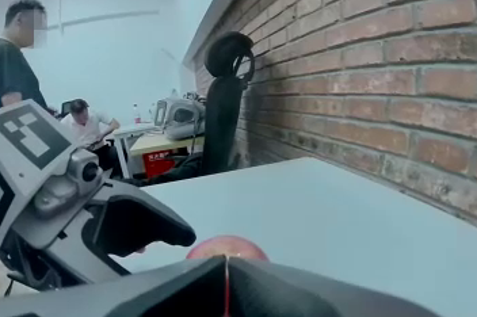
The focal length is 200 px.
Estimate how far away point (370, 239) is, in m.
0.26
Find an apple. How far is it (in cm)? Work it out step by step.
Position in the image: (228, 248)
Endpoints: (193, 246), (261, 248)
Size in the image = √((261 − 193)² + (248 − 246)²) = 68 px
Real size ≈ 5.8 cm
Distance from the camera = focal length × real size / size in the image = 200 × 5.8 / 68 = 17.1 cm
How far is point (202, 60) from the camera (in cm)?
179.9
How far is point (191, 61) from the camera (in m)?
2.21
